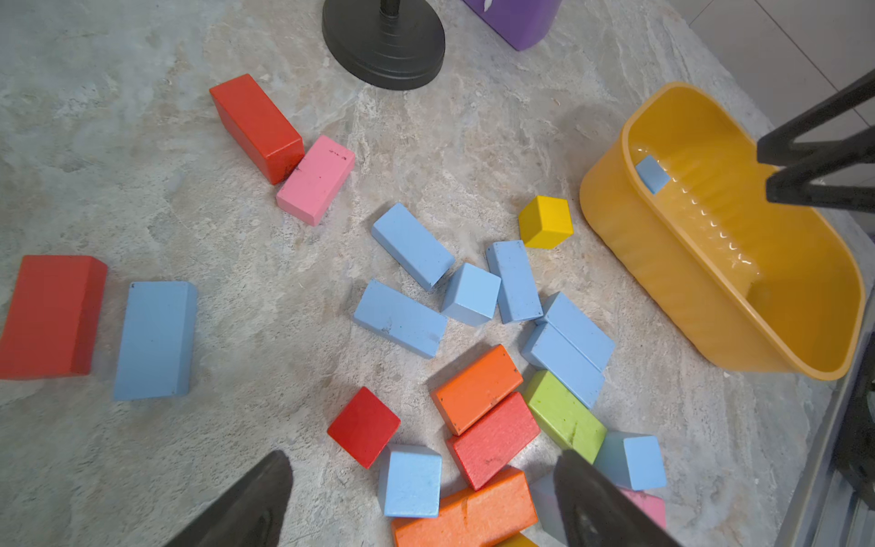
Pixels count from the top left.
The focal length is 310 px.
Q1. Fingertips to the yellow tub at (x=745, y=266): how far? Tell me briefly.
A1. 40.2cm away.

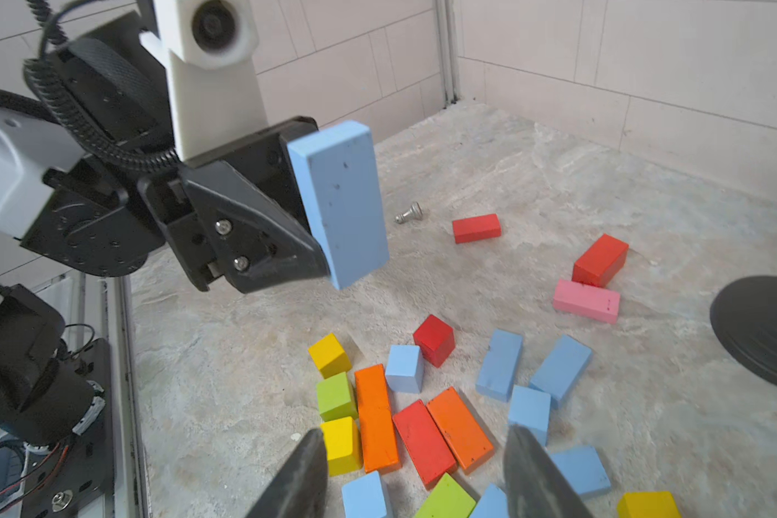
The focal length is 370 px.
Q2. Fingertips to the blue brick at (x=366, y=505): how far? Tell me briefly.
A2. 22.9cm away.

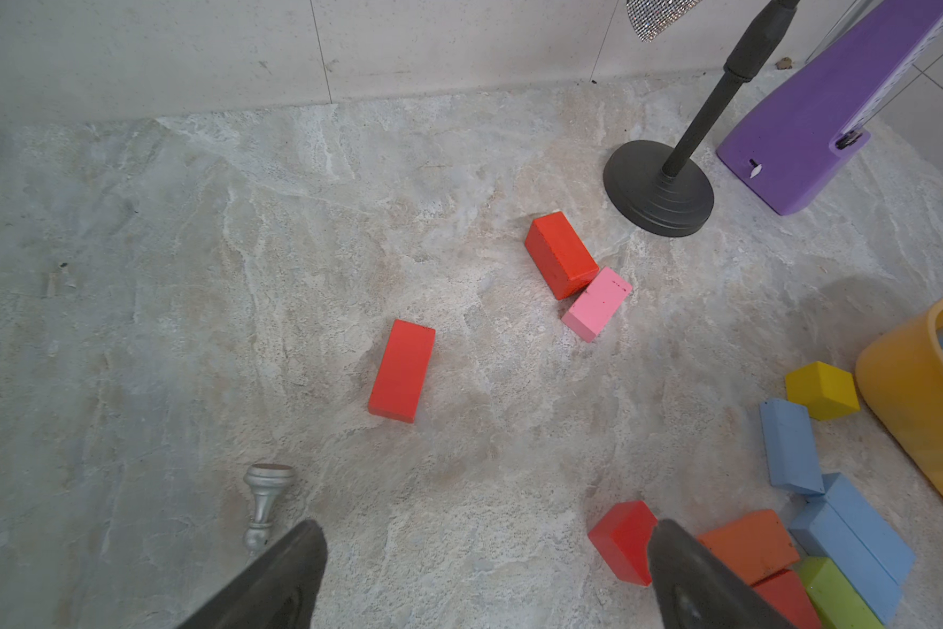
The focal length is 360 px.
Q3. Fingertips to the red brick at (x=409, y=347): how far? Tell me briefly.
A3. 15.3cm away.

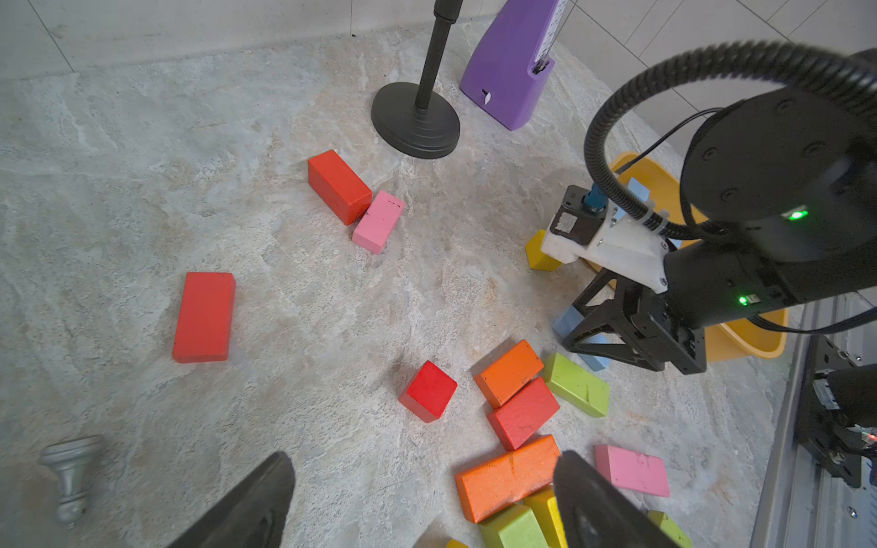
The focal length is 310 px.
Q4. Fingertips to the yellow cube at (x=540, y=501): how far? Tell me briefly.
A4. 16.8cm away.

